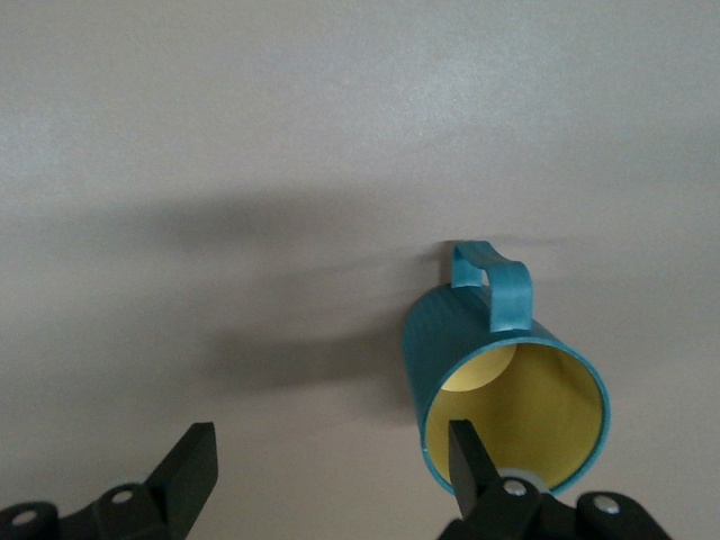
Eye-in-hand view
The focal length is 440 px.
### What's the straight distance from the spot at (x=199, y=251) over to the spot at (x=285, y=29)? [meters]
0.129m.

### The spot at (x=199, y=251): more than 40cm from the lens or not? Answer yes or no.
No.

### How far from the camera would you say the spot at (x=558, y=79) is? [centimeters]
23.2cm.

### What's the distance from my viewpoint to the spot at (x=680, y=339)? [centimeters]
27.3cm.

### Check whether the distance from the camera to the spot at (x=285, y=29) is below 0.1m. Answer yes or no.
No.

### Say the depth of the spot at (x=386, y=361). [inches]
10.7in.

